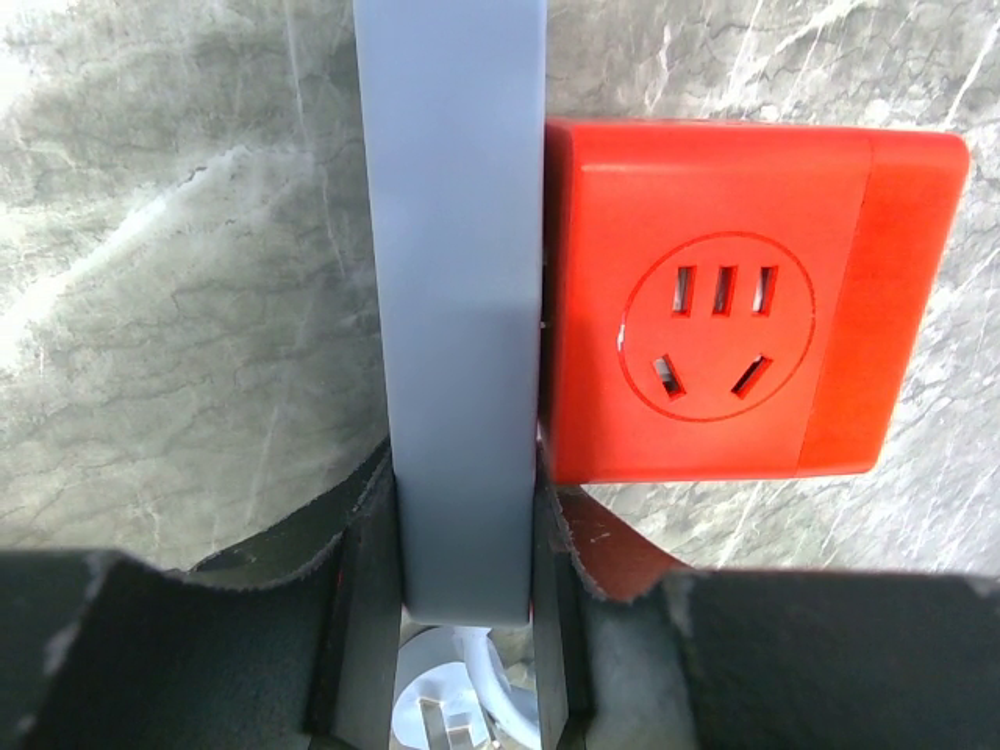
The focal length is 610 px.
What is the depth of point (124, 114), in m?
0.104
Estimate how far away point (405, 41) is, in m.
0.082
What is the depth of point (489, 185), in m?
0.090
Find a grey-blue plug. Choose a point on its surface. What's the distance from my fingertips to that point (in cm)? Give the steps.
Where the fingertips would meet: at (473, 451), depth ≈ 14.9 cm
Grey-blue plug: at (453, 313), depth ≈ 9.7 cm
Ahead = object depth − fingertip depth = 9.7 − 14.9 = -5.2 cm
Right of the fingertips ≈ -0.1 cm
Down from the fingertips ≈ -2.8 cm
Straight-line distance = √(ahead² + right² + down²) = √((-5.2)² + (-0.1)² + (-2.8)²) = 5.9 cm
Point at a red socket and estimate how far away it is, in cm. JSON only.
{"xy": [719, 313], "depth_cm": 9.4}
